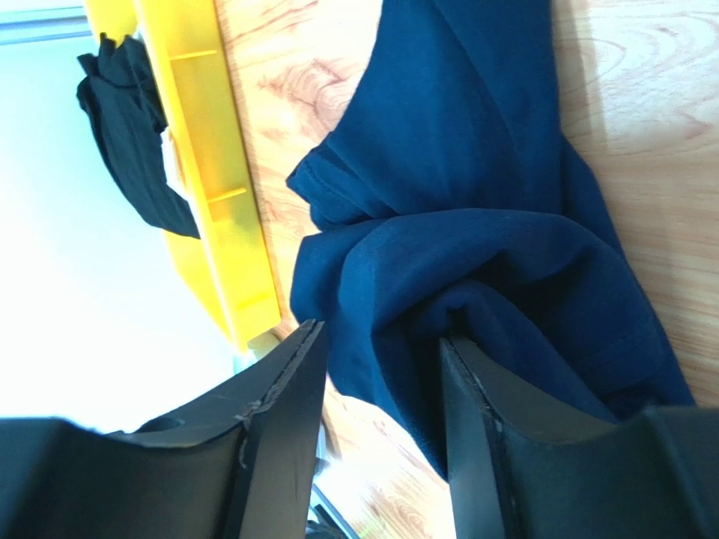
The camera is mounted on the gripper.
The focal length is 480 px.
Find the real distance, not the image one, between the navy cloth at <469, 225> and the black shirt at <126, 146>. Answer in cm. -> 51.7 cm
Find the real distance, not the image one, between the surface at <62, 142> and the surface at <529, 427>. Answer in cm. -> 74.6 cm
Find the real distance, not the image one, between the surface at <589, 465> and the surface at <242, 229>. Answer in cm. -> 47.0 cm
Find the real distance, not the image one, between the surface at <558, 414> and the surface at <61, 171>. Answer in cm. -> 74.6 cm
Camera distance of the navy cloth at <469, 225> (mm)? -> 138 mm
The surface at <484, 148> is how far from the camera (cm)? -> 16.6 cm
